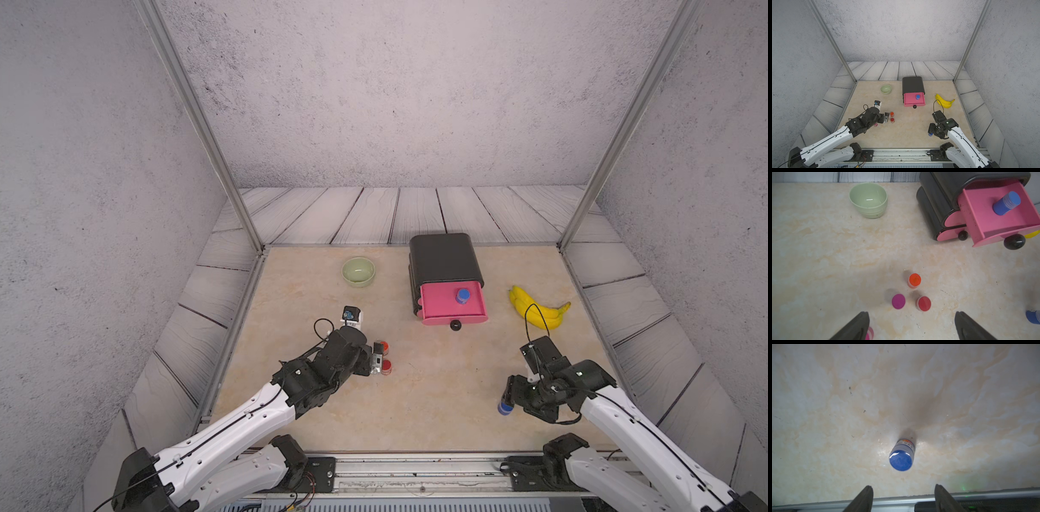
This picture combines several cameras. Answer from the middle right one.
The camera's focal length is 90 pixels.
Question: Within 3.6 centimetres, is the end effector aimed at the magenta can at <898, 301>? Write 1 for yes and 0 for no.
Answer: 0

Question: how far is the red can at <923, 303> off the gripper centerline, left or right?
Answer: Maybe 3 centimetres to the right.

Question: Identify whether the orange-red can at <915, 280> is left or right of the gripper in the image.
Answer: Confirmed: right.

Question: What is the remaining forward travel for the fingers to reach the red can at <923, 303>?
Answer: Approximately 9 centimetres.

